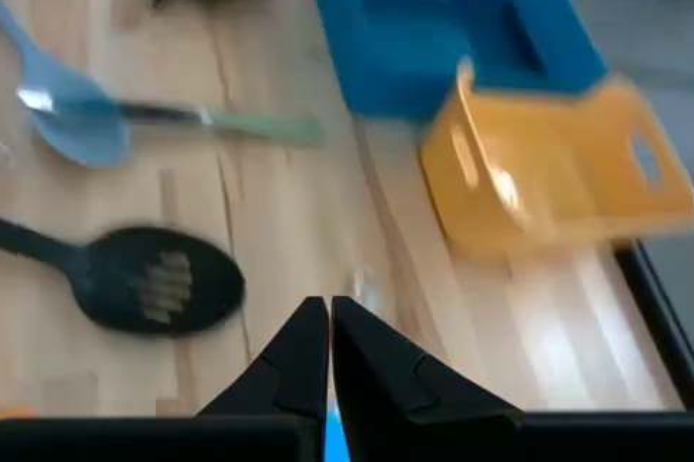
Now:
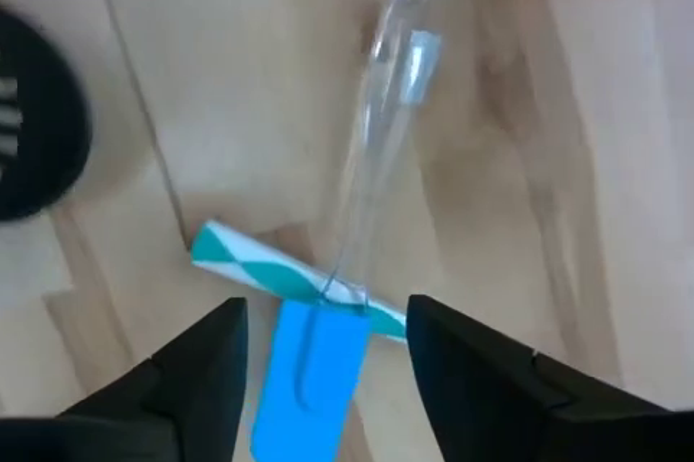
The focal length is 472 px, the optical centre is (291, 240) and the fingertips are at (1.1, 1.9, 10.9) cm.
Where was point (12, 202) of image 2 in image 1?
[163, 329]
